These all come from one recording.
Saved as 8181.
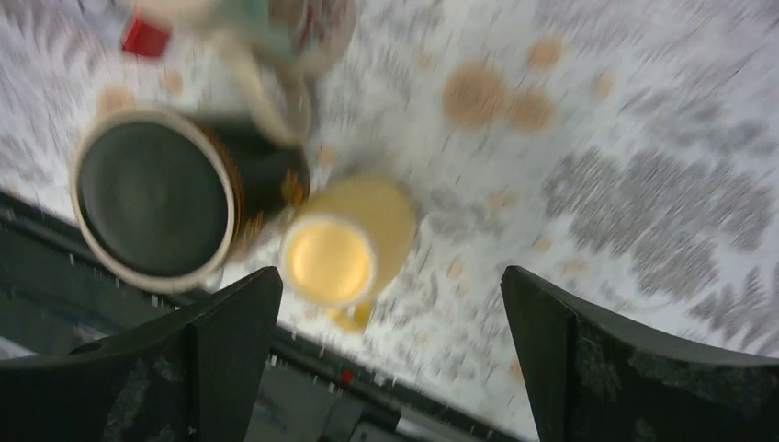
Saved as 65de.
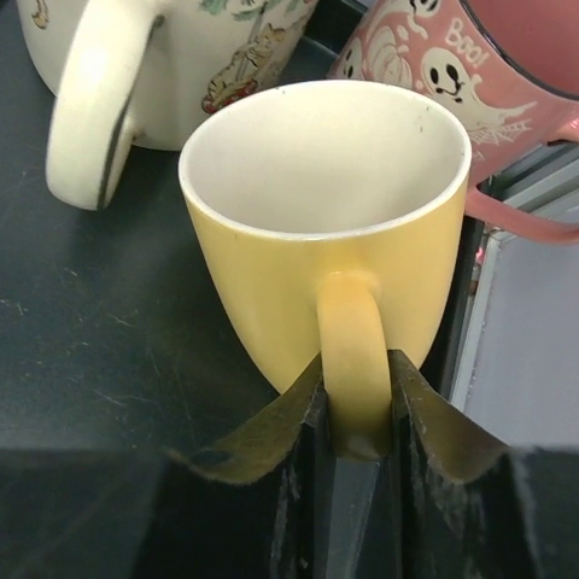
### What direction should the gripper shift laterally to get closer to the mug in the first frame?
Left.

